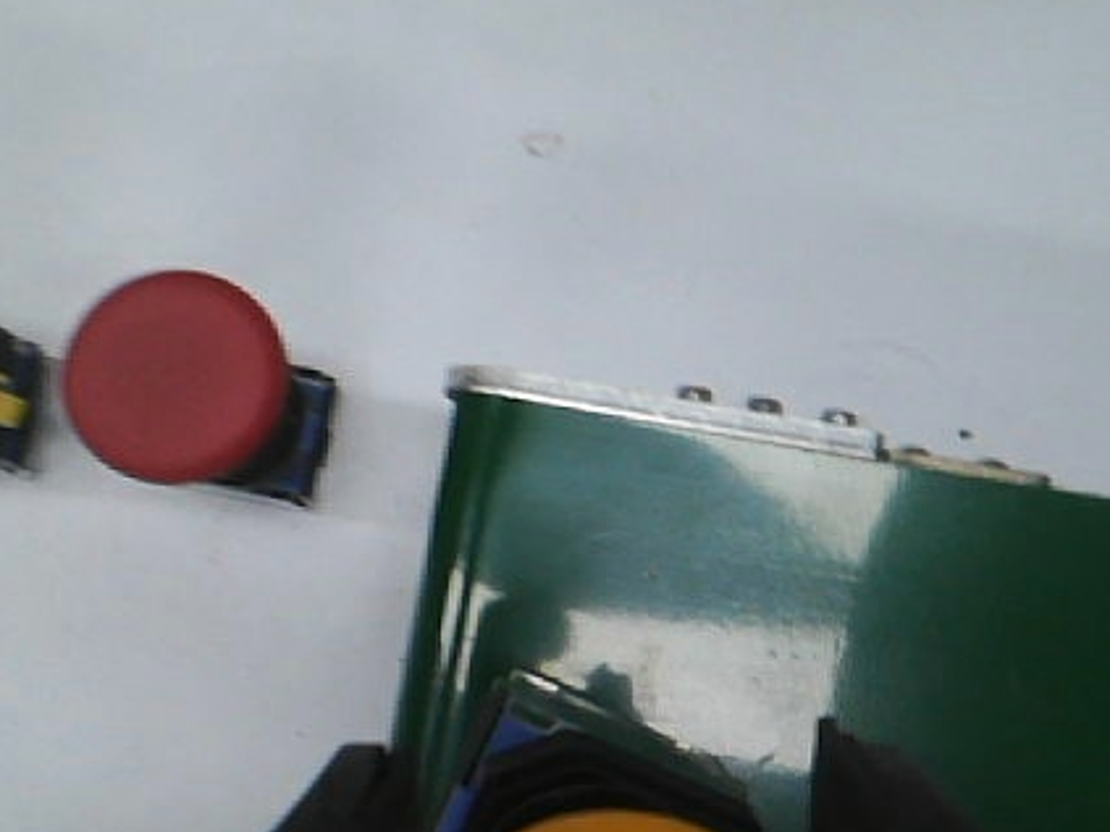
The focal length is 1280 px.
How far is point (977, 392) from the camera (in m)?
0.313
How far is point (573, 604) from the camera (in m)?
0.232
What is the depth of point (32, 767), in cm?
28.9
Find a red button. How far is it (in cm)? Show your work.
Location: (177, 374)
Edge pixels: (66, 376), (287, 376)
Size in the image = 287 - 66 = 221 px
Physical size ≈ 3.7 cm
Distance from the camera = focal length * physical size / size in the image = 1280 * 3.7 / 221 = 21.4 cm
